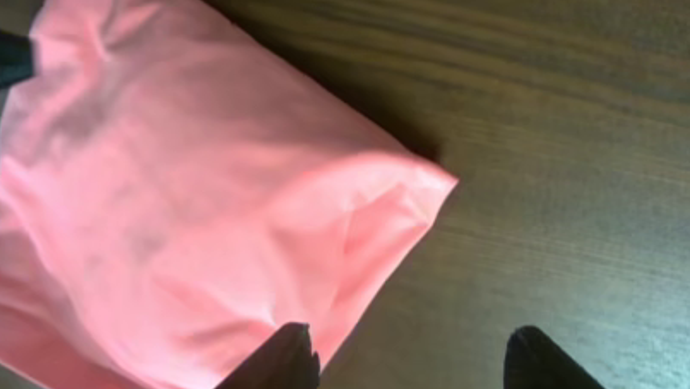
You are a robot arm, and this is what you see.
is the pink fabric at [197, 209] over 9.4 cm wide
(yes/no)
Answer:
yes
